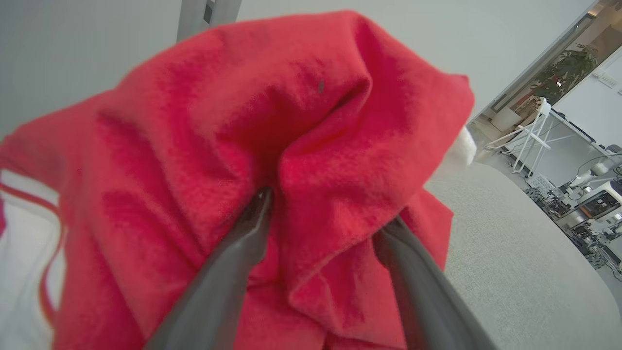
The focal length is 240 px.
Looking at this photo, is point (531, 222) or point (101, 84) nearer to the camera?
point (101, 84)

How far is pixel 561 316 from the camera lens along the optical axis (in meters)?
0.297

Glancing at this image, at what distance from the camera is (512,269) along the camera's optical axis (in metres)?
0.312

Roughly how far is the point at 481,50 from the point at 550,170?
3016mm

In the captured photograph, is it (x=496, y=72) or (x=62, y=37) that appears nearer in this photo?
(x=62, y=37)

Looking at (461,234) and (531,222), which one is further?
(531,222)

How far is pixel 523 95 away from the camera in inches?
145.60

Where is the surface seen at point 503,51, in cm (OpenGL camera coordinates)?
(59.7, 37.8, -71.0)

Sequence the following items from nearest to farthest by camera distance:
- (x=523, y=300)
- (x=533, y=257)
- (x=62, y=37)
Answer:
(x=523, y=300)
(x=62, y=37)
(x=533, y=257)

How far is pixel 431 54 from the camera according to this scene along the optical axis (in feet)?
2.008

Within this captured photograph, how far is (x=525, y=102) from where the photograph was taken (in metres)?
3.639

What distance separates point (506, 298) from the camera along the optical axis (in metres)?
0.258

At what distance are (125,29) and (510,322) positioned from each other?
63.0cm

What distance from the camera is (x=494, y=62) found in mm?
739

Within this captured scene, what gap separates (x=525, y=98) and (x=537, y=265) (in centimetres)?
468.4

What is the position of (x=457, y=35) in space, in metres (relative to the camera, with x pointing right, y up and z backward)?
(0.379, 0.357, -0.598)

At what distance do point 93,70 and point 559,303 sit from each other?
798 mm

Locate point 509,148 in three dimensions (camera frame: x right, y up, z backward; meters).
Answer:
(2.574, 0.323, -3.014)

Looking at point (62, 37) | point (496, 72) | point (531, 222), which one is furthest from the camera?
point (496, 72)

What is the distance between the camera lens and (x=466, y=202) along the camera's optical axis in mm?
401

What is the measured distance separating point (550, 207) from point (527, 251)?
6.535 feet

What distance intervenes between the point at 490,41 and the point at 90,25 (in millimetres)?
914

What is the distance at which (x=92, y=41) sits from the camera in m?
0.345
